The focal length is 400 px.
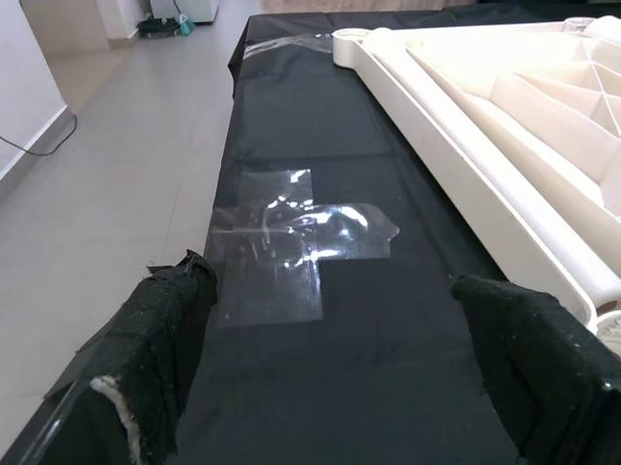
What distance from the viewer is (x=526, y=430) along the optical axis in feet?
0.244

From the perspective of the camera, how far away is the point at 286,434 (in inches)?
6.88

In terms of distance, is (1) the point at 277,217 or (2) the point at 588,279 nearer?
(2) the point at 588,279

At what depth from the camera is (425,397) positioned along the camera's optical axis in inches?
7.27

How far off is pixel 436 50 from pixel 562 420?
1.594ft

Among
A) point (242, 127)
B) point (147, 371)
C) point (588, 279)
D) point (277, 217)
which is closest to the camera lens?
point (147, 371)

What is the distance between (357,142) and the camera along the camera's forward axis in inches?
14.44

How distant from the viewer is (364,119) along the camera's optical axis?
40.2 centimetres

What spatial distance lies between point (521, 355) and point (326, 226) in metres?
0.205

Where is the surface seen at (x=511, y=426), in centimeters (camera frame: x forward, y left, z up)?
(7.8, -4.0, -3.8)

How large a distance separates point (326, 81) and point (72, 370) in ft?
1.549

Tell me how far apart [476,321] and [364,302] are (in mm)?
139

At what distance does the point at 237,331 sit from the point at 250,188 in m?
0.133

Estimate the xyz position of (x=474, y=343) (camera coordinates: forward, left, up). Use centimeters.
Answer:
(9.3, -3.8, -2.6)

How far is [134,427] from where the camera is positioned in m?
0.062

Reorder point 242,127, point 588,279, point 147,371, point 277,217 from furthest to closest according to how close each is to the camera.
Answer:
point 242,127
point 277,217
point 588,279
point 147,371

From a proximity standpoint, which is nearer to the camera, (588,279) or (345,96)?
(588,279)

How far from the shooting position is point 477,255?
0.251 m

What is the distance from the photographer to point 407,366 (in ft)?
0.648

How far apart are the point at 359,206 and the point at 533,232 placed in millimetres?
119

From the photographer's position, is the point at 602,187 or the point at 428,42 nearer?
the point at 602,187

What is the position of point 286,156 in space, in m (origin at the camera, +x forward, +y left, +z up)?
(0.351, 0.024, 0.069)

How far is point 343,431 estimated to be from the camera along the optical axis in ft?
0.574
